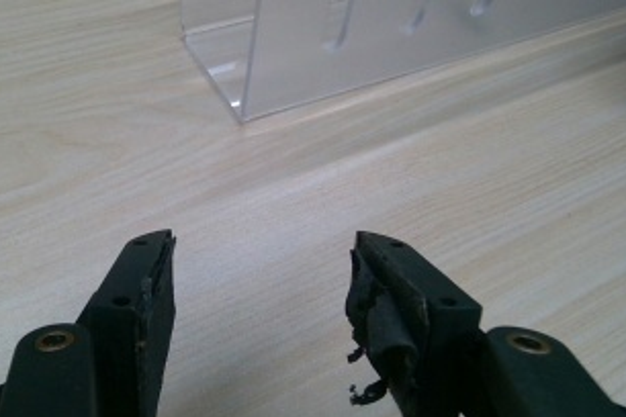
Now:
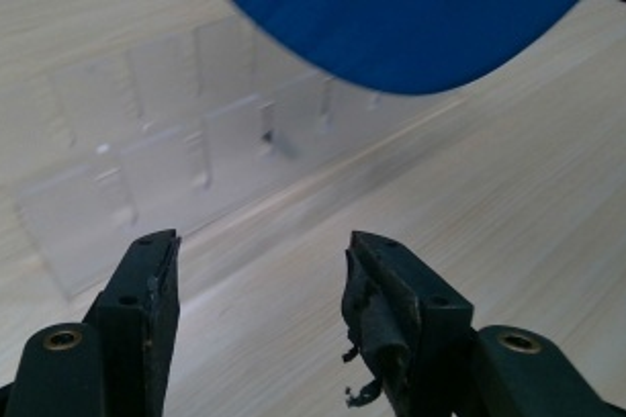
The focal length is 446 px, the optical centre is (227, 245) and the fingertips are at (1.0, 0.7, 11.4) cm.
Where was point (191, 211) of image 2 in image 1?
[388, 55]
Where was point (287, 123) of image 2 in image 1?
out of view
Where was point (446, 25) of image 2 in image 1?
out of view
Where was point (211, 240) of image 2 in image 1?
[393, 96]
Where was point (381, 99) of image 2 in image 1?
out of view
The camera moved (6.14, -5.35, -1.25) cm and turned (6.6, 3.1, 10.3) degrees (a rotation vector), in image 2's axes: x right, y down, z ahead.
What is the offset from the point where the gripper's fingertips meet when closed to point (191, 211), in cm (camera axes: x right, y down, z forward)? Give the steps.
In image 1: (388, 55)
Lens distortion: small
Without the rotation = (388, 55) rotated by (-6.6, -3.1, -10.3) degrees = (325, 94)
Shift in x = 325 - 191 = 134 px
Pixels from centre = 325 - 227 = 98 px
Depth = (focal length * move right - pixels from centre * move ahead) / shift = (446 * 6.14 - 98 * (-1.25)) / 134 = (2738.44 - (-122.5)) / 134 = 2860.94 / 134 = 21.4 cm
Right of the camera = (x - centre x) * depth / focal length = (191 - 227) * 21.4 / 446 = -1.7 cm
Down from the camera = (y - centre y) * depth / focal length = (211 - 245) * 21.4 / 446 = -1.6 cm
From the fingertips = (right, down, depth) - fingertips = (-1.7, -1.6, 21.4) - (1.0, 0.7, 11.4) = (-2.7, -2.3, 10.0) cm
If I closed now, would that point be between the fingertips? no
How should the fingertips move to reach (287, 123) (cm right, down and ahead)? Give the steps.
In image 1: out of view, so can't triangulate
Depth: about 21.4 cm
Right of the camera = (x - centre x) * depth / focal length = (287 - 227) * 21.4 / 446 = 2.9 cm
Down from the camera = (y - centre y) * depth / focal length = (123 - 245) * 21.4 / 446 = -5.9 cm
From the fingertips = (right, down, depth) - fingertips = (2.9, -5.9, 21.4) - (1.0, 0.7, 11.4) = (1.9, -6.6, 10.0) cm
If I closed now, would that point be between the fingertips? no
